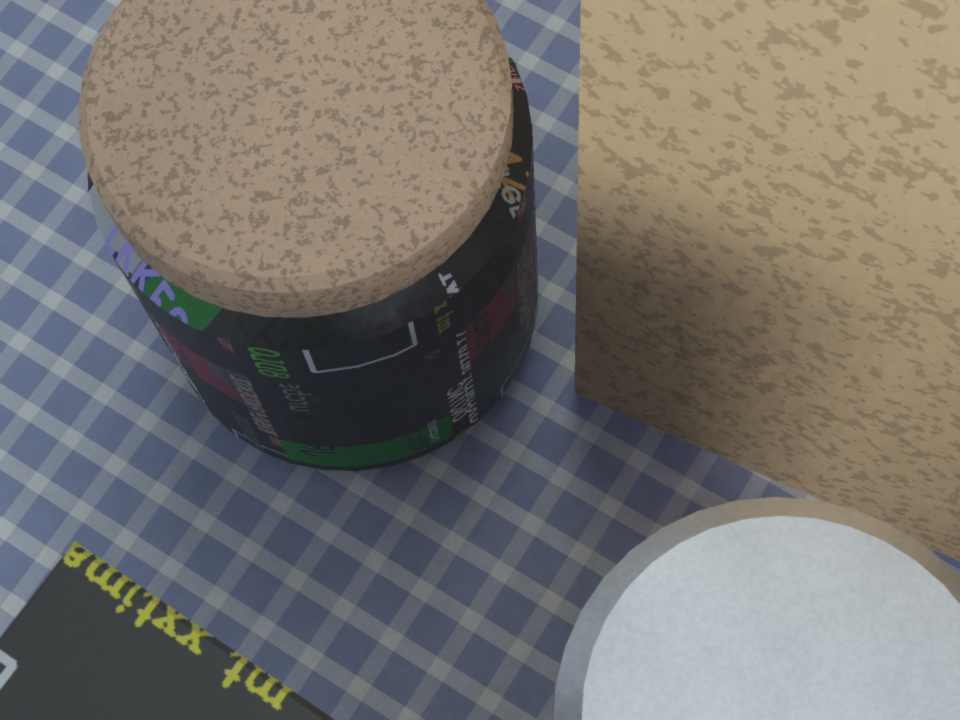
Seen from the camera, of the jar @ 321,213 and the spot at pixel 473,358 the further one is the spot at pixel 473,358.
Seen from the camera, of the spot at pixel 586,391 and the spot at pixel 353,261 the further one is the spot at pixel 586,391.
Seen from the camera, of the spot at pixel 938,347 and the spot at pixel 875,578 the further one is the spot at pixel 938,347.
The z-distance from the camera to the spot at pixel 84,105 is 29.3 cm.
